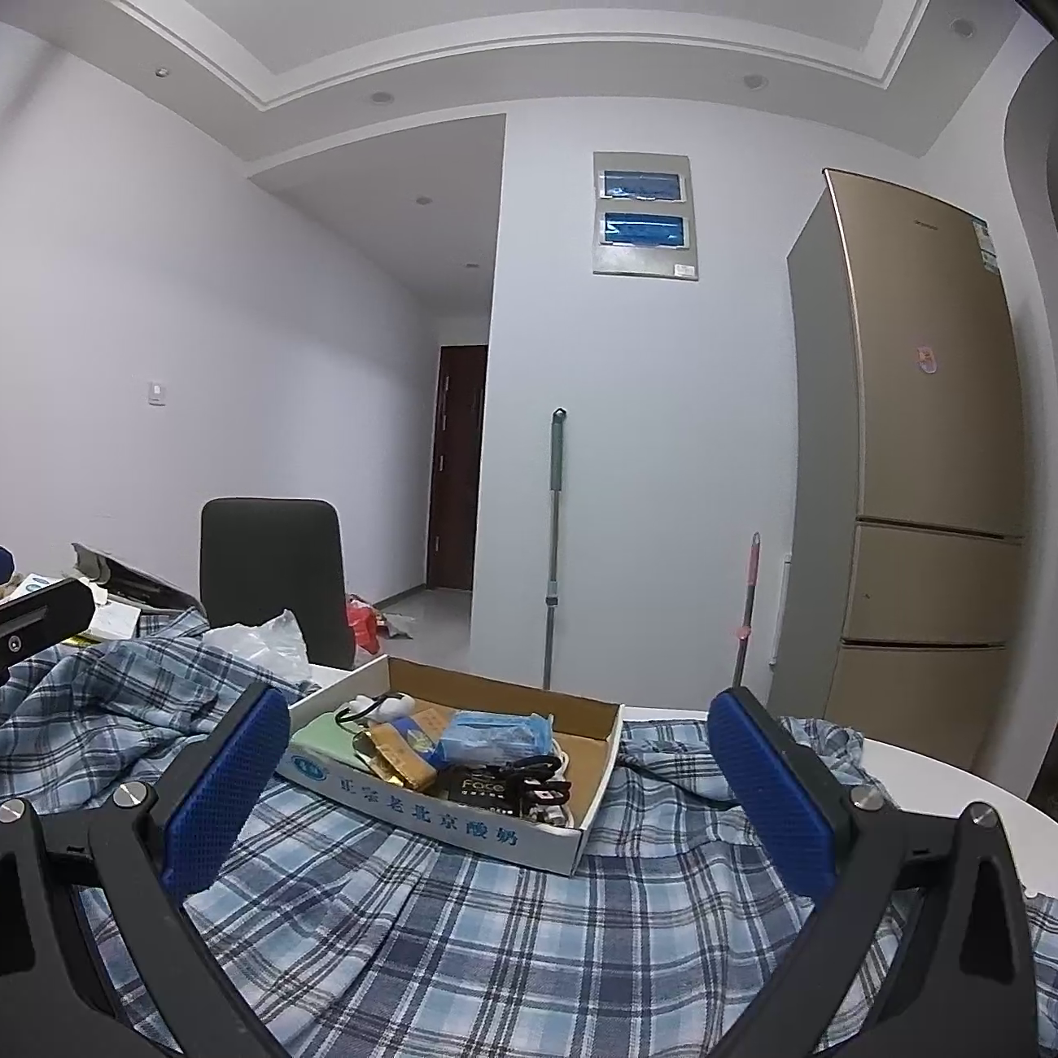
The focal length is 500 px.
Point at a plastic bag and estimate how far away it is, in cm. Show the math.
Position in the image: (476, 740)
Endpoints: (437, 741), (551, 733)
Apparent size = √((551 - 437)² + (741 - 733)²) = 114 px
True size ≈ 8.0 cm
Distance from the camera = focal length × true size / apparent size = 500 × 8.0 / 114 = 35.1 cm
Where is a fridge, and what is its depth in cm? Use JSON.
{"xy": [910, 479], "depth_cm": 75.0}
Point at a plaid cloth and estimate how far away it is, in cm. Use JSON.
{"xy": [363, 934], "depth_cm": 18.9}
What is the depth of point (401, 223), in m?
2.441
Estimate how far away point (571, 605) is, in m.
1.465
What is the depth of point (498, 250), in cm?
143.4
